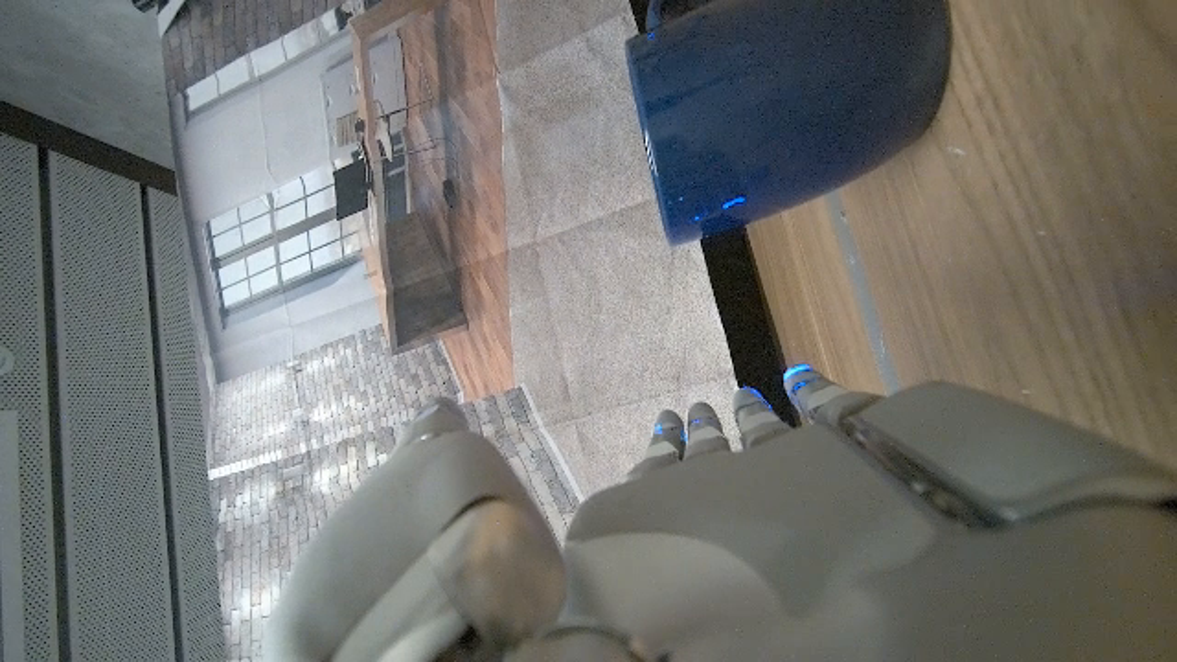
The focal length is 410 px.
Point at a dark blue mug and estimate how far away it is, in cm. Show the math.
Location: (791, 102)
Opposite edges: (644, 135), (950, 59)
Size in pixels = √((950 - 644)² + (135 - 59)²) = 315 px
Physical size ≈ 10.6 cm
Distance = focal length × physical size / size in pixels = 410 × 10.6 / 315 = 13.8 cm
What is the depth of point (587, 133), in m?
0.524
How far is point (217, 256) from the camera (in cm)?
65.9
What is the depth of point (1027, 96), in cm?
11.7
